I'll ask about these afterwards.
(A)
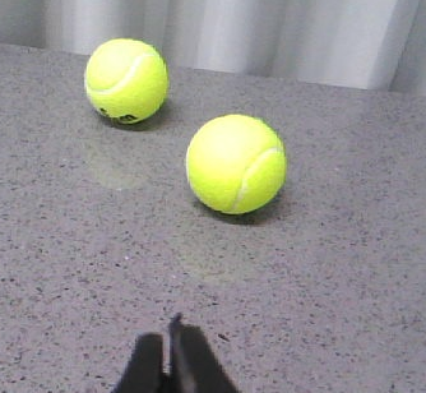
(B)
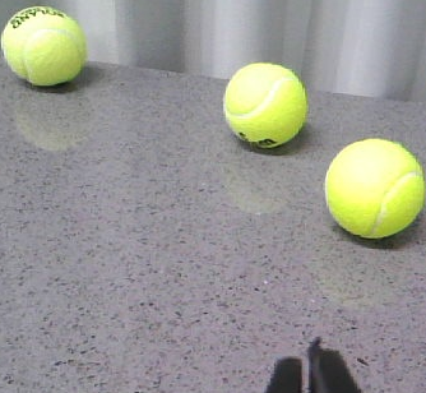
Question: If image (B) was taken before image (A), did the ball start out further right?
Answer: yes

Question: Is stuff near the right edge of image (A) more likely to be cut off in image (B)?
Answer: yes

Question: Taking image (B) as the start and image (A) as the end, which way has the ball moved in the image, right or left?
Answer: left

